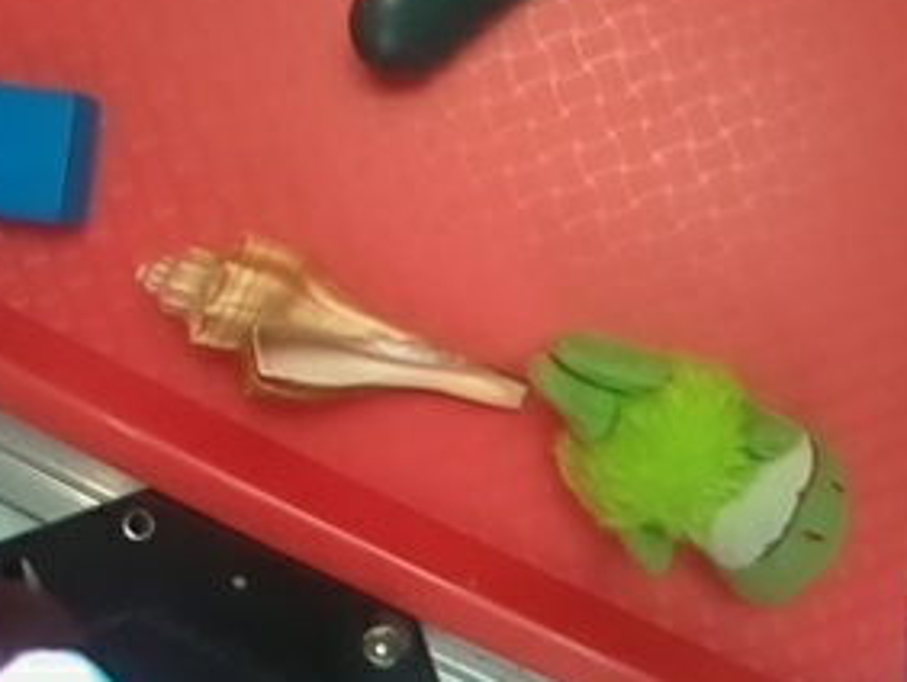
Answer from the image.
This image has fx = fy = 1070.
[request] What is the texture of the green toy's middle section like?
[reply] Fluffy and fuzzy
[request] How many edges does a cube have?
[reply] Twelve edges
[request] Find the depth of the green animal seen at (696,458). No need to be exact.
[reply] Somewhere near 0.20 metres.
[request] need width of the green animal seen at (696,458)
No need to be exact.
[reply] About 0.04 metres across.
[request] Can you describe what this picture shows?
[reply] A spiral seashell and a fuzzy green toy animal lie on a red surface, with part of a blue block and a dark rounded object at the edges.
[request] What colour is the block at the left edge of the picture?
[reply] The block at the left edge is blue.
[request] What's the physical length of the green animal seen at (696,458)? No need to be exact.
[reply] I'd say 0.07 metres.
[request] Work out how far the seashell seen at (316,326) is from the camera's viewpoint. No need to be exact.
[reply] That's 0.21 metres.
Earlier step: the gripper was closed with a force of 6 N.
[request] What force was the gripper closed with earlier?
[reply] 6 N
